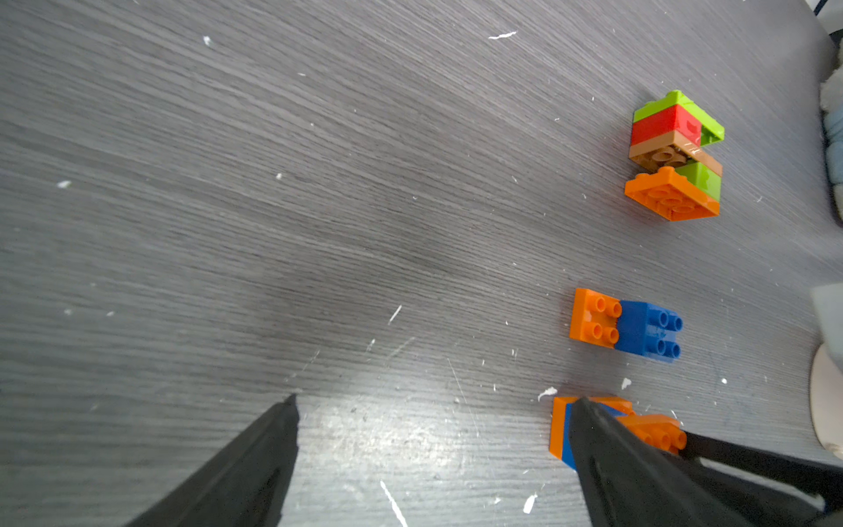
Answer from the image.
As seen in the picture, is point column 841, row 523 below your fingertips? Yes
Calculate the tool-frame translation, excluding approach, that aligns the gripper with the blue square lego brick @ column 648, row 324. Right 137 mm and down 32 mm
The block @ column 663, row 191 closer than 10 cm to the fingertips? No
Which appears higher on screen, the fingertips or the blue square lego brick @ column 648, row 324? The blue square lego brick @ column 648, row 324
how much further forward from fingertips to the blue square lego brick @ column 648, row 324 84 mm
